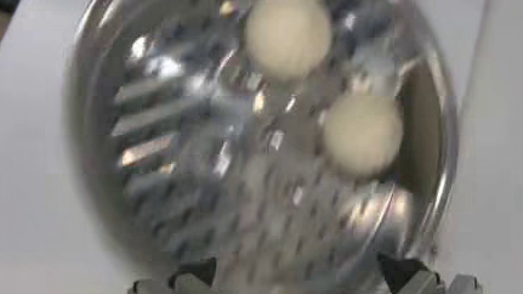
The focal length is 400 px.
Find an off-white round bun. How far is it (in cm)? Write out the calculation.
Pixel: (286, 23)
Edge pixels: (254, 58), (323, 4)
Apparent span = √((323 − 254)² + (58 − 4)²) = 88 px
Real span ≈ 7.2 cm
Depth = focal length × real span / apparent span = 400 × 7.2 / 88 = 32.7 cm
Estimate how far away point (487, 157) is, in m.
0.565
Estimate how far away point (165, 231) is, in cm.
31.4
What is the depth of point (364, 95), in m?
0.367
